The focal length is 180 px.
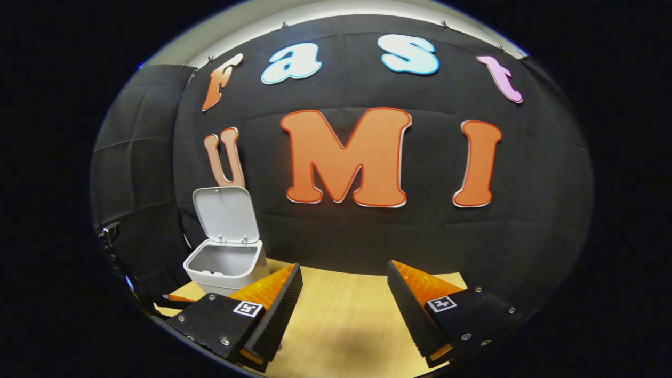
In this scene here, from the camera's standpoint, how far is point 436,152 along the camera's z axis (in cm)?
40.7

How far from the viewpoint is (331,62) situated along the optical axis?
1.322ft

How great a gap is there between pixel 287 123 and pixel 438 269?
30.49 inches

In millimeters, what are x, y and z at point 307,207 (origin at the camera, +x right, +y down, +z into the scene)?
(-90, 67, 535)

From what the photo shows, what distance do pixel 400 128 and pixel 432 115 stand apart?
0.112m

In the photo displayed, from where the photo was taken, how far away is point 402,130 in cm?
41.2

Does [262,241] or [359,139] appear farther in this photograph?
[262,241]

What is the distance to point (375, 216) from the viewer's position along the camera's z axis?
49.1cm

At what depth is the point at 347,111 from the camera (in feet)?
1.417

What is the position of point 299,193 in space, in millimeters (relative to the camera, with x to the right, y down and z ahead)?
(-113, 15, 524)

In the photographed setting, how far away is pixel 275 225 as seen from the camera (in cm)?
59.4

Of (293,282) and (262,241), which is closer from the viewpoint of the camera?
(293,282)

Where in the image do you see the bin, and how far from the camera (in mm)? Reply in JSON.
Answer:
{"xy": [225, 265], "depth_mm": 440}

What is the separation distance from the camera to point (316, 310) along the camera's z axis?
429 millimetres

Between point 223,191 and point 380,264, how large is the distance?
0.570m

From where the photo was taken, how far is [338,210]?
513 mm

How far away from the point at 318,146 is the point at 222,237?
43.3 cm
